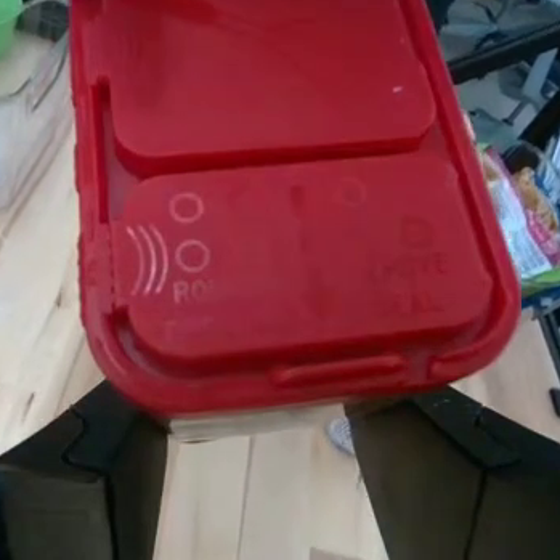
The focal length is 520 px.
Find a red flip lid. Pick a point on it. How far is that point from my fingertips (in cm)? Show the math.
Where the fingertips would meet: at (265, 367), depth ≈ 11.0 cm
Red flip lid: at (280, 191), depth ≈ 5.7 cm
Ahead = object depth − fingertip depth = 5.7 − 11.0 = -5.3 cm
Right of the fingertips ≈ -0.3 cm
Down from the fingertips ≈ -2.8 cm
Total distance = √(ahead² + right² + down²) = √((-5.3)² + (-0.3)² + (-2.8)²) = 6.0 cm
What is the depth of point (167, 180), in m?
0.06
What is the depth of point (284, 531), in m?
0.30
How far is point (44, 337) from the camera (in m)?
0.34
